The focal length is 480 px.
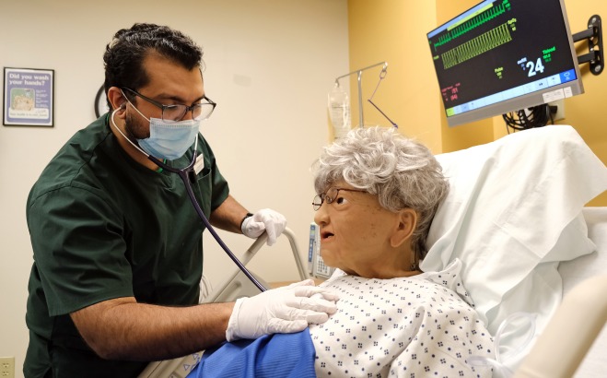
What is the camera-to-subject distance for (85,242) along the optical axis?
1189 mm

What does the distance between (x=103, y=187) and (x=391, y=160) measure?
78 centimetres

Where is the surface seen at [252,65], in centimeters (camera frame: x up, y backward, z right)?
(85, -331, -35)

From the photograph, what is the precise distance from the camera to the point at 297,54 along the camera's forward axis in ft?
11.1

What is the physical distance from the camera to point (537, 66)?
1795 mm

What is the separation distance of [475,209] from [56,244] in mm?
1030

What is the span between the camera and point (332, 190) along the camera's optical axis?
1223 millimetres

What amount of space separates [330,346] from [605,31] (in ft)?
5.37

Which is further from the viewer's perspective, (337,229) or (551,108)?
(551,108)

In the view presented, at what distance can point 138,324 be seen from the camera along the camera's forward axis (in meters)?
1.09

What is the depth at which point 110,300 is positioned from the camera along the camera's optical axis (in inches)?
44.8

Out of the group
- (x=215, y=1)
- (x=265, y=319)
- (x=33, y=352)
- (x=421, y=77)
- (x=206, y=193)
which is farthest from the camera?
(x=215, y=1)

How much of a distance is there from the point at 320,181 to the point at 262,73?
223 centimetres

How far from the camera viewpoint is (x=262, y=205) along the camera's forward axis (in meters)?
3.25

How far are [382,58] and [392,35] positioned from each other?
175mm

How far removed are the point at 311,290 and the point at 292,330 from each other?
0.12 meters

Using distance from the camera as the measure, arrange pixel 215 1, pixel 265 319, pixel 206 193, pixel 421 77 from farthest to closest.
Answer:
pixel 215 1 → pixel 421 77 → pixel 206 193 → pixel 265 319

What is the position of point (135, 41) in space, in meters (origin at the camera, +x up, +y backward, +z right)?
(0.44, -1.44, -0.50)

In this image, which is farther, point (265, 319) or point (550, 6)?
point (550, 6)

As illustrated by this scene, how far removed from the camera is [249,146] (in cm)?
326

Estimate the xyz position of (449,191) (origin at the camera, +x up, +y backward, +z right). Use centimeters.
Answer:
(-1, -126, 38)

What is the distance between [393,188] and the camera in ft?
3.82

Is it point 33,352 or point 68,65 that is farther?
point 68,65
